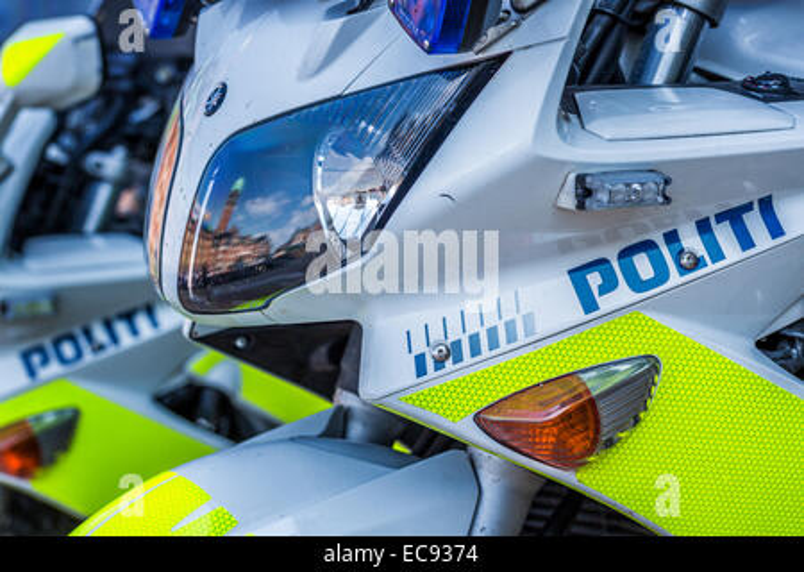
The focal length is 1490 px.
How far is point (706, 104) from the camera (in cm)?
117.8
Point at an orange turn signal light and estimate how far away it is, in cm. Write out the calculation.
Position in the image: (574, 412)
Edges: (494, 438), (656, 381)
Size in pixels = sqrt((656 - 494)^2 + (438 - 381)^2) = 172 px
Real size: about 13.3 cm
Distance = focal length * real size / size in pixels = 1490 * 13.3 / 172 = 115.2 cm
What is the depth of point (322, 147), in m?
1.158
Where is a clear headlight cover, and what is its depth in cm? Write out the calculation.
Position in the image: (311, 186)
Edges: (179, 283), (494, 61)
Size in pixels = sqrt((494 - 179)^2 + (283 - 61)^2) = 385 px
Real size: about 30.0 cm
Distance = focal length * real size / size in pixels = 1490 * 30.0 / 385 = 116.1 cm
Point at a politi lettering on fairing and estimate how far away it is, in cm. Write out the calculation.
Position in the image: (670, 254)
Edges: (576, 292), (776, 213)
Size in pixels = sqrt((776 - 576)^2 + (292 - 213)^2) = 215 px
Real size: about 16.7 cm
Distance = focal length * real size / size in pixels = 1490 * 16.7 / 215 = 115.7 cm
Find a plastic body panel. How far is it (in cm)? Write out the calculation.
Position in the image: (674, 113)
Edges: (581, 111), (792, 117)
Size in pixels = sqrt((792 - 581)^2 + (117 - 111)^2) = 211 px
Real size: about 16.4 cm
Distance = focal length * real size / size in pixels = 1490 * 16.4 / 211 = 115.8 cm
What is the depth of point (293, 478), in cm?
123.3
